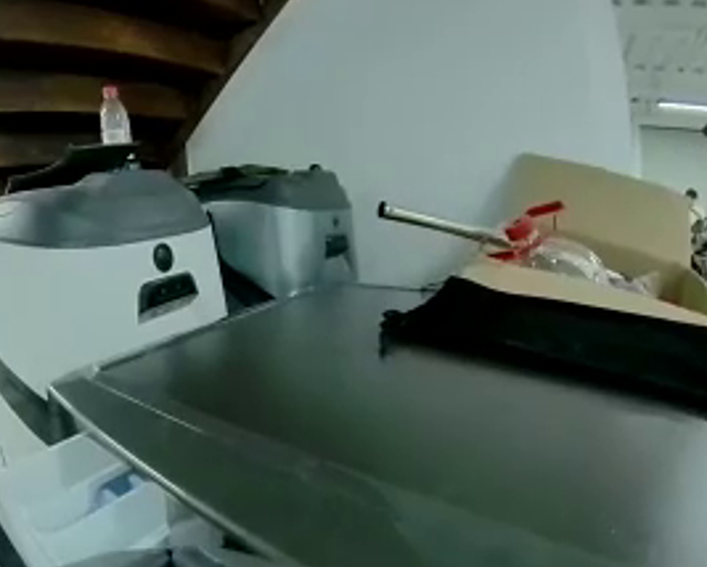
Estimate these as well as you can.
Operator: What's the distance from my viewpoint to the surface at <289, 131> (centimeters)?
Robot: The surface at <289, 131> sits about 162.5 centimeters away.
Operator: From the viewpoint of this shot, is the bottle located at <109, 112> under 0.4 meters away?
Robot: no
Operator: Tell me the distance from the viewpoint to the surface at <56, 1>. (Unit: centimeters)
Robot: The camera is 91.6 centimeters from the surface at <56, 1>.
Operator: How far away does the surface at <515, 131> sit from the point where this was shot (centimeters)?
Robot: 138.7 centimeters or so.
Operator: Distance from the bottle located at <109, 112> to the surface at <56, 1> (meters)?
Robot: About 0.661 meters.
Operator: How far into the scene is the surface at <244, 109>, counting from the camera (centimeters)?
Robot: It's 166.5 centimeters away.
